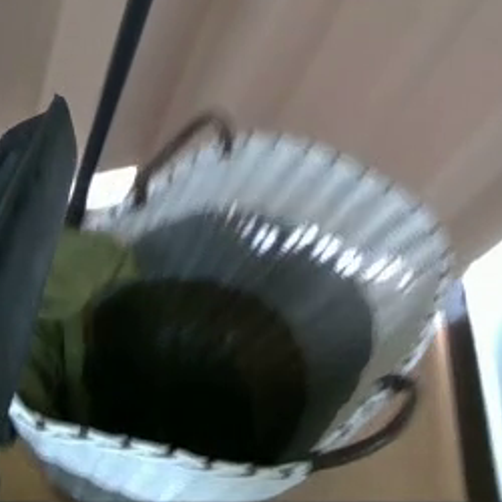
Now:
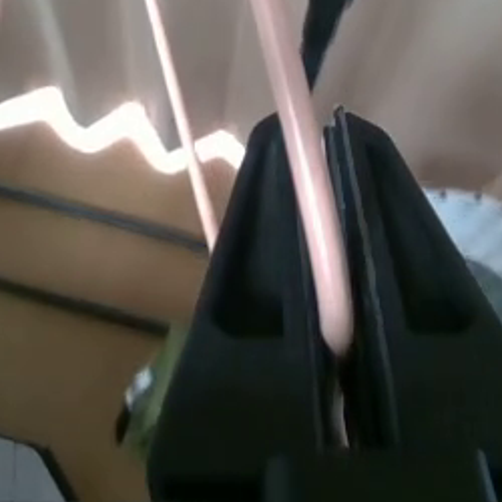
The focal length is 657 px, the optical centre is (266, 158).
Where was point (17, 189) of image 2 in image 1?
out of view
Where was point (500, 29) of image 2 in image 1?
[318, 23]
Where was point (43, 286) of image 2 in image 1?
out of view
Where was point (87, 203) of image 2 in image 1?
out of view
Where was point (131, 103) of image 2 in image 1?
out of view
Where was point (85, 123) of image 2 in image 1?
out of view
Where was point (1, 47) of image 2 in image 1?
out of view
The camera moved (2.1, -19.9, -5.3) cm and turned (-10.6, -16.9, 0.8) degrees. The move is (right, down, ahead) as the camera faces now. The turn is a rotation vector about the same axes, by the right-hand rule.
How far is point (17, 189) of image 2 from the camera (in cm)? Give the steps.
In image 1: out of view, so can't triangulate
Depth: about 111.3 cm
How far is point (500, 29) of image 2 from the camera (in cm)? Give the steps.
In image 1: (318, 23)
Lens distortion: small
Corrected for the turn = (318, 23) rotated by (10.6, 16.9, -0.8) degrees = (531, -129)
Disparity in y = -129 - 29 = -158 px
Pixels from centre = -129 - 158 = -287 px
Depth = (focal length * move down - pixels from centre * move ahead) / disparity = (657 * (-19.9) - (-287) * (-5.3)) / (-158) = (-13074.3 - 1521.1) / (-158) = -14595.4 / (-158) = 92.4 cm
